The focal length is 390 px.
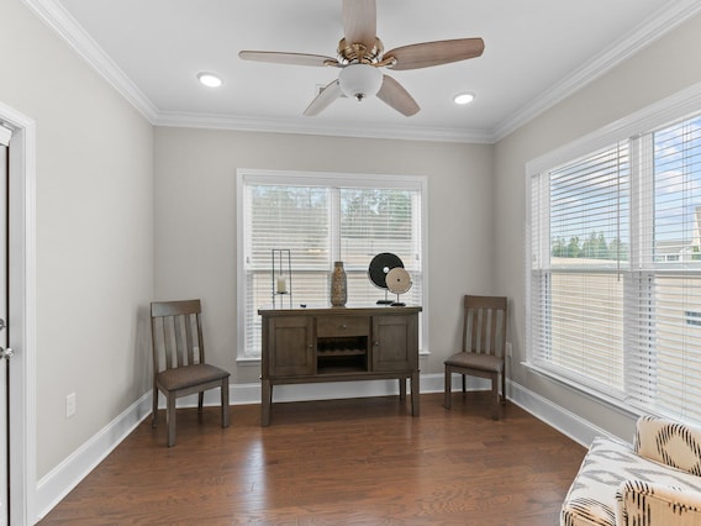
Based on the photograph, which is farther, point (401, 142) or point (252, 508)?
point (401, 142)

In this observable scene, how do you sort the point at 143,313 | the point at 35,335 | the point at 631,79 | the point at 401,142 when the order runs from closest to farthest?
the point at 35,335, the point at 631,79, the point at 143,313, the point at 401,142

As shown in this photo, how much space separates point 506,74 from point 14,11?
287 cm

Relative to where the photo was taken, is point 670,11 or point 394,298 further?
point 394,298

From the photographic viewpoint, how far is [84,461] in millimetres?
2432

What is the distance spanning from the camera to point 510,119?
11.8ft

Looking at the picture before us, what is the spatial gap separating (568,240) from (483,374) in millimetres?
1308

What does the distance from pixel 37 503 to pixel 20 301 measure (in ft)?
3.45

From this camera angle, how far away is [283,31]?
2294 mm

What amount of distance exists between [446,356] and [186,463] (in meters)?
2.52

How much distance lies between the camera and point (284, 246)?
374cm

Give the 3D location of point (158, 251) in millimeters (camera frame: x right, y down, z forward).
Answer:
(-1736, -107, 3535)

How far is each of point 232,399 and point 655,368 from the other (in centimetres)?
327

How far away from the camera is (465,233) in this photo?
4008mm

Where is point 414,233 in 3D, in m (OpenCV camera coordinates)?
(0.65, -0.30, 3.95)

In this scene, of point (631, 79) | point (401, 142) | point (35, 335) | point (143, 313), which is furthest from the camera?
point (401, 142)

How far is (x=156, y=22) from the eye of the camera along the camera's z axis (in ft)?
7.28

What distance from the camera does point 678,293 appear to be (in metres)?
2.16

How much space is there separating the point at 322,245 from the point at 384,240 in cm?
62

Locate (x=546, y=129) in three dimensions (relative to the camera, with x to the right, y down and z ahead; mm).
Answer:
(1627, -1114, 3203)

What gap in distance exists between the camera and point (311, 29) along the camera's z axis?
89.3 inches

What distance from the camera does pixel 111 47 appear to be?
2469 millimetres
